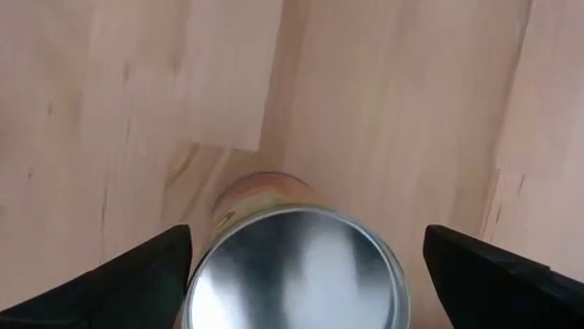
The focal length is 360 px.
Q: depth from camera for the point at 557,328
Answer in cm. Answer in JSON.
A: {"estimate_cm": 6}
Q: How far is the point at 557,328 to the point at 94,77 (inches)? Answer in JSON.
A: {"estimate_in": 8}
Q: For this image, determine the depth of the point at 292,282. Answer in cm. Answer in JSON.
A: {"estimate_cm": 11}
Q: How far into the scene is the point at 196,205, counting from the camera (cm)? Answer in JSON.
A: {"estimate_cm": 19}
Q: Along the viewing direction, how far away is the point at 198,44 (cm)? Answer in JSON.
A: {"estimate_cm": 18}
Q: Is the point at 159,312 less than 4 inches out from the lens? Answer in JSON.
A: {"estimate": true}
